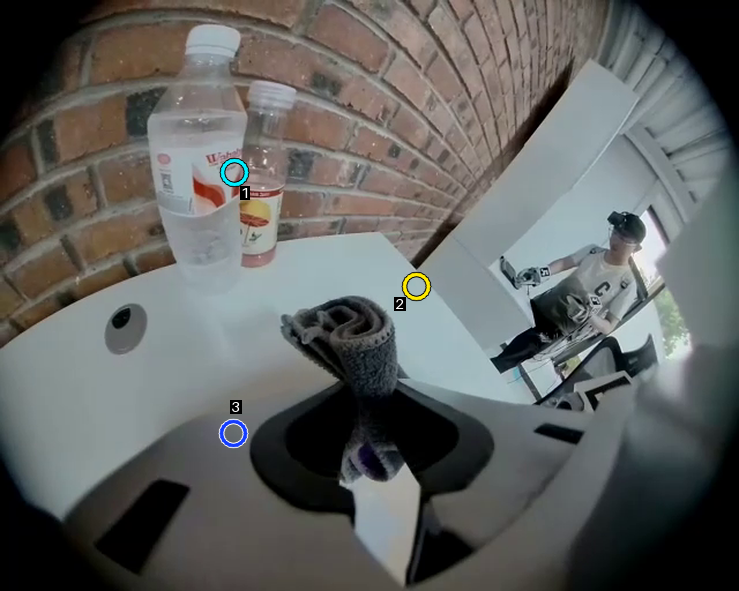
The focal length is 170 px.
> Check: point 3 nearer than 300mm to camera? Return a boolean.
true
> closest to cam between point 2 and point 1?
point 1
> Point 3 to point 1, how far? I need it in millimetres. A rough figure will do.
approximately 213mm
